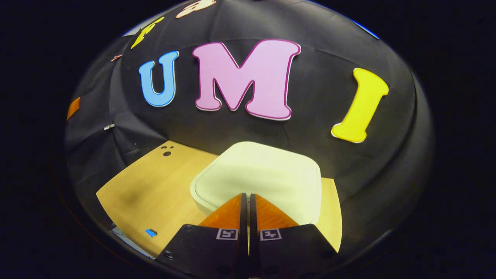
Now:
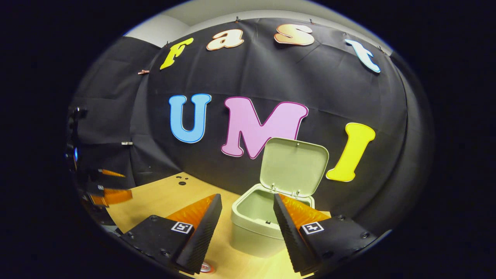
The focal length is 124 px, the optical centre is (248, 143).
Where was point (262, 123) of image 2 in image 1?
[239, 64]
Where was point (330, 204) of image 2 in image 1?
[335, 170]
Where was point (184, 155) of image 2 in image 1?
[164, 122]
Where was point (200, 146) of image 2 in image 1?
[177, 107]
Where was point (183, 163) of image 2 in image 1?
[166, 131]
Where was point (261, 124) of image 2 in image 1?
[238, 66]
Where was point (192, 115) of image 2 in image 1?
[161, 76]
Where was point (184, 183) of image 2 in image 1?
[169, 152]
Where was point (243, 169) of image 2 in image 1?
[227, 126]
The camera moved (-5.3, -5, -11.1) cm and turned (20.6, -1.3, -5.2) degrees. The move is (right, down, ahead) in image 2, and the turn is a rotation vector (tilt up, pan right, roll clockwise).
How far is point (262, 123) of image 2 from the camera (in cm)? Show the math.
In image 1: (239, 64)
Lens distortion: too large to triangulate
Depth by eye: about 48.5 cm
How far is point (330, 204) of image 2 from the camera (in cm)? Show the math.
In image 1: (335, 170)
Lens distortion: too large to triangulate
Depth by eye: about 47.5 cm
